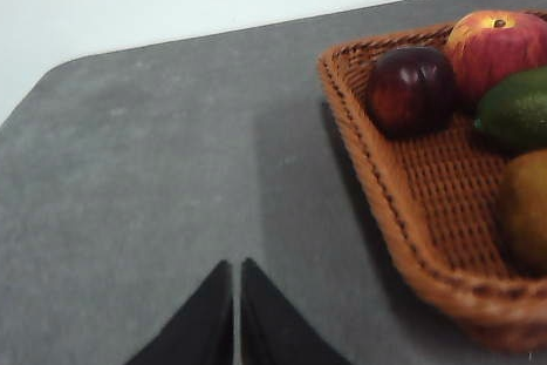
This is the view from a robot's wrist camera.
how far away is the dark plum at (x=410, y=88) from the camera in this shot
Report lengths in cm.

~36cm

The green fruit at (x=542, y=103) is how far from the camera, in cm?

~32cm

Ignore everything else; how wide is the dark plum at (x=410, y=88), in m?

~0.06m

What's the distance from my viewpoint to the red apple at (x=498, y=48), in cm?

~36cm

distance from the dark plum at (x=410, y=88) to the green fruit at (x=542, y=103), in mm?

~78mm

